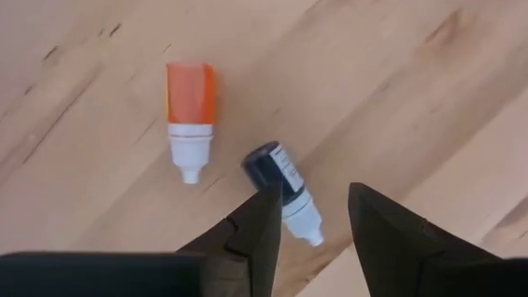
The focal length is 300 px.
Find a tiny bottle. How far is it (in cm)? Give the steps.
Position in the image: (190, 77)
Opposite edges: (190, 63), (190, 183)
Size in the image = 183 − 63 = 120 px
Physical size ≈ 4.8 cm
Distance from the camera = focal length × physical size / size in the image = 300 × 4.8 / 120 = 12.0 cm
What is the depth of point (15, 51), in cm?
12.5
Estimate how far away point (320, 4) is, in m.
0.131
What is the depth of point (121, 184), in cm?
13.4
